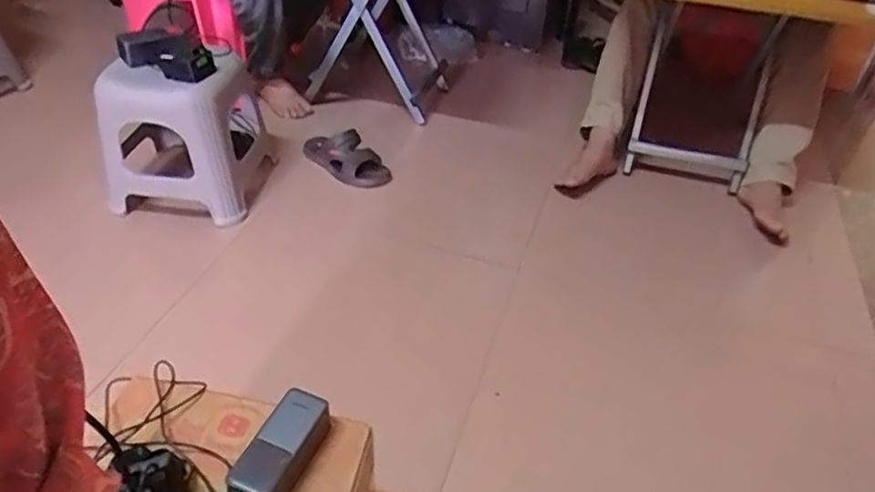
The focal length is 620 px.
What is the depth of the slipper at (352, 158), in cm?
154.4
